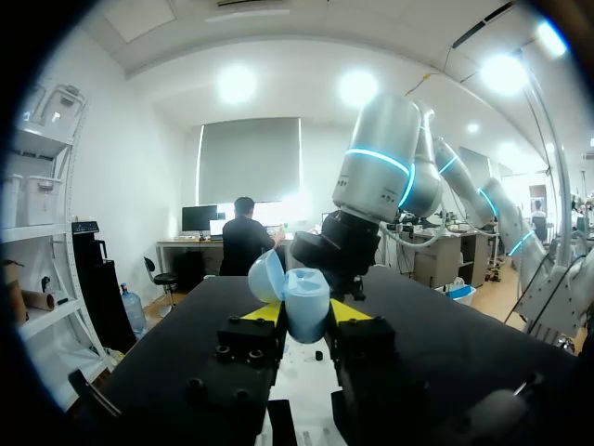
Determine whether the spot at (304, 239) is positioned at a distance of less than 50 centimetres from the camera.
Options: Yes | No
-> Yes
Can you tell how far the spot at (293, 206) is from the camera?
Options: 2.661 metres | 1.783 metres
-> 2.661 metres
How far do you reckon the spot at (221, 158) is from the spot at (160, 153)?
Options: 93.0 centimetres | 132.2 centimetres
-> 93.0 centimetres
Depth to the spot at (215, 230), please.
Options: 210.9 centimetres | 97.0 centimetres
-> 210.9 centimetres
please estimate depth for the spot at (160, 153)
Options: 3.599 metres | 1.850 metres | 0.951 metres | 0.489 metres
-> 1.850 metres
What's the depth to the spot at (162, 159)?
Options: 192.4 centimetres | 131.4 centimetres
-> 192.4 centimetres
